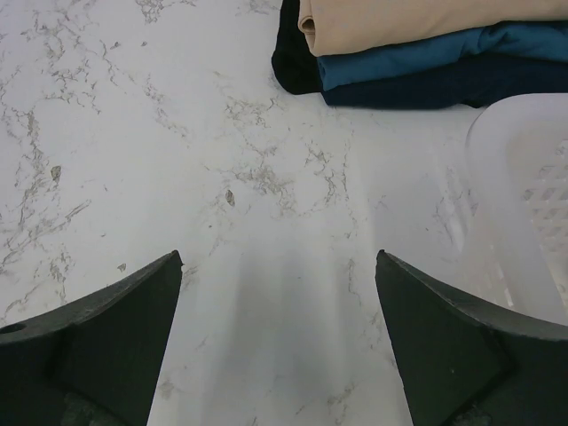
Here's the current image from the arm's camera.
**which way do i move the gripper sideways to line up with the fabric at (338, 27)?
A: left B: right**
B

**Going by the photo, to move the fabric at (338, 27) to where the cloth at (480, 80) is, would you go right or left?
A: right B: left**
A

